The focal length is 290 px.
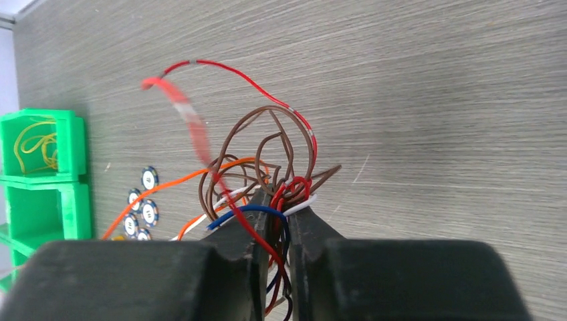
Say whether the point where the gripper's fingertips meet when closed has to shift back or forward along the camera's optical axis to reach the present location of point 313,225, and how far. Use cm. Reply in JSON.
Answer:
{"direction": "back", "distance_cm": 5.5}

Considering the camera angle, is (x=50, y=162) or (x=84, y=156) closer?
(x=84, y=156)

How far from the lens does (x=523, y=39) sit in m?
0.179

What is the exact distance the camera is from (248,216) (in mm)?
103

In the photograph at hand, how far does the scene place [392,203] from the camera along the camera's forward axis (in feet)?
0.759

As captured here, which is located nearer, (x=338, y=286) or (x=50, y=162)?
(x=338, y=286)

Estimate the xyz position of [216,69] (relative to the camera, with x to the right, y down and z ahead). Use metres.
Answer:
(-0.078, -0.104, 0.328)

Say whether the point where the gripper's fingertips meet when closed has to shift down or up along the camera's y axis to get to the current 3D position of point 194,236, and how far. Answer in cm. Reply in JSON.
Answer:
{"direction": "down", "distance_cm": 7.9}

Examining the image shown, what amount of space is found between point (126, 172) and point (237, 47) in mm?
281

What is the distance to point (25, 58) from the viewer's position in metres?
0.662

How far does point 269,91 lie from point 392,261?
27.1cm

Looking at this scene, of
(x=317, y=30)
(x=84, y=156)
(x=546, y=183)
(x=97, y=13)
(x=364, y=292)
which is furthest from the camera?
(x=84, y=156)

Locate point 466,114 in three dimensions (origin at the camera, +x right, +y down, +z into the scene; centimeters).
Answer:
(12.6, -3.3, 19.9)

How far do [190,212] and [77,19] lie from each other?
42.4 cm

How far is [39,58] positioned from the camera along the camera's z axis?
0.615m

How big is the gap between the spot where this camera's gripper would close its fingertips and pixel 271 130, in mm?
150

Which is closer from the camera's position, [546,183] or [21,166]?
[546,183]

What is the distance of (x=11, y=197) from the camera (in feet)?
1.794

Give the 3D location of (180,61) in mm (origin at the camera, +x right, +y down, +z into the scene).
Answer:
(-131, -125, 361)

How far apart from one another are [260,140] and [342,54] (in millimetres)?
116

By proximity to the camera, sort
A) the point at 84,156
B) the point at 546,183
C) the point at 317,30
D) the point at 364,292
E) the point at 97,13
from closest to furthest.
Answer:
the point at 364,292
the point at 546,183
the point at 317,30
the point at 97,13
the point at 84,156

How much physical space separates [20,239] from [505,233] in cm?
73.9

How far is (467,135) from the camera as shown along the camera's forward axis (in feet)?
0.655

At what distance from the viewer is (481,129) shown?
0.639 feet

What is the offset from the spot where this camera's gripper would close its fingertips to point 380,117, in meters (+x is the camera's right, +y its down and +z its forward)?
(0.079, -0.052, 0.082)

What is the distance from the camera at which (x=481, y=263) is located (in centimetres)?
3.3

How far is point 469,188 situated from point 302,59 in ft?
0.566
